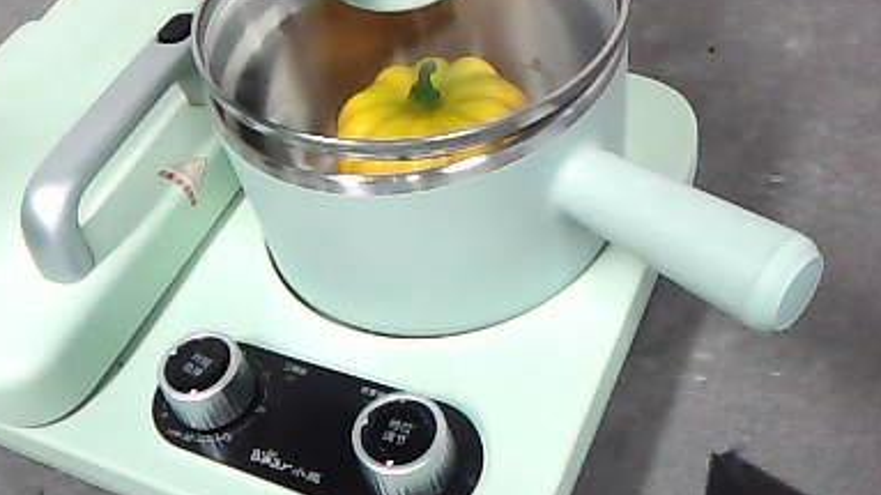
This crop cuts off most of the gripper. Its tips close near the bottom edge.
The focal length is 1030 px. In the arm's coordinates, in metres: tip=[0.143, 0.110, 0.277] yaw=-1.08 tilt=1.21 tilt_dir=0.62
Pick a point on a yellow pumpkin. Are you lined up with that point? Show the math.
Yellow pumpkin: at (426, 97)
Where the gripper would land, going straight down: below the image
Error right in the image ≈ -0.002 m
Error up in the image ≈ 0.264 m
Image right, in the arm's axes = (cos(yaw), sin(yaw)) = (cos(-1.08), sin(-1.08)) = (0.471, -0.882)
Image up, in the arm's axes = (-sin(yaw), cos(yaw)) = (0.882, 0.471)
Move = error right × image right + error up × image up = -0.002 × (0.471, -0.882) + 0.264 × (0.882, 0.471) = (0.232, 0.126) m
Target = tip + move = (0.143, 0.110) + (0.232, 0.126) = (0.375, 0.236) m
Length of the move = √(0.232² + 0.126²) = 0.264 m
Lined up (within 0.02 m)? 0.264 ≥ 0.02, so no
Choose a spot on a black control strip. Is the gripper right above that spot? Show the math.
Black control strip: at (293, 436)
Where the gripper would land, going straight down: below the image
Error right in the image ≈ -0.073 m
Error up in the image ≈ 0.158 m
Image right, in the arm's axes = (cos(yaw), sin(yaw)) = (cos(-1.08), sin(-1.08)) = (0.471, -0.882)
Image up, in the arm's axes = (-sin(yaw), cos(yaw)) = (0.882, 0.471)
Move = error right × image right + error up × image up = -0.073 × (0.471, -0.882) + 0.158 × (0.882, 0.471) = (0.105, 0.139) m
Target = tip + move = (0.143, 0.110) + (0.105, 0.139) = (0.248, 0.249) m
Length of the move = √(0.105² + 0.139²) = 0.174 m
Lined up (within 0.02 m)? 0.174 ≥ 0.02, so no
